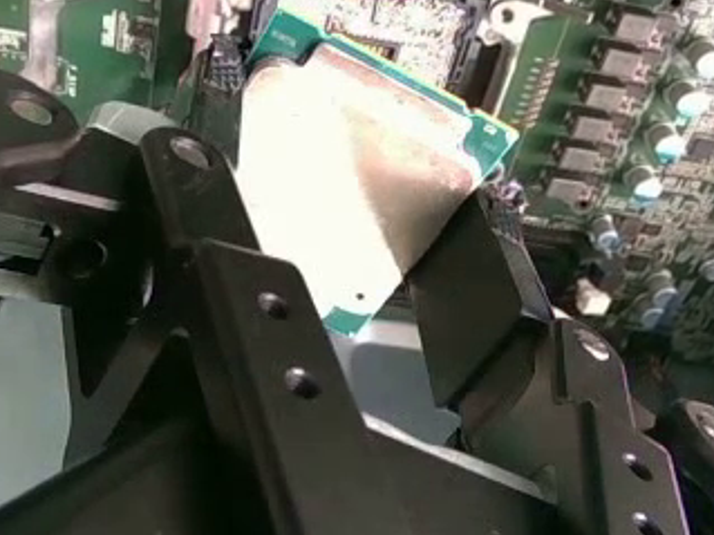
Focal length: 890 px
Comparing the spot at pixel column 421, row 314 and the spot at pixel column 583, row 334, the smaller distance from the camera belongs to the spot at pixel column 583, row 334.
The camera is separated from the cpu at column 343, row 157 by 5.7 inches.
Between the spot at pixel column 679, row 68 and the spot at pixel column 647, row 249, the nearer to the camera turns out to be the spot at pixel column 679, row 68.
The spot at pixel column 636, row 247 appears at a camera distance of 11.3 inches.
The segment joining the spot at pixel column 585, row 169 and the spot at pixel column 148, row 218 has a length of 7.1 inches.
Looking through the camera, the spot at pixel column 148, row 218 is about 4.2 inches away.
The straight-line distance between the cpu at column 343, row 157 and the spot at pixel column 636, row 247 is 6.6 inches.
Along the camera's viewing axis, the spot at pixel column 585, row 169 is 10.2 inches out.
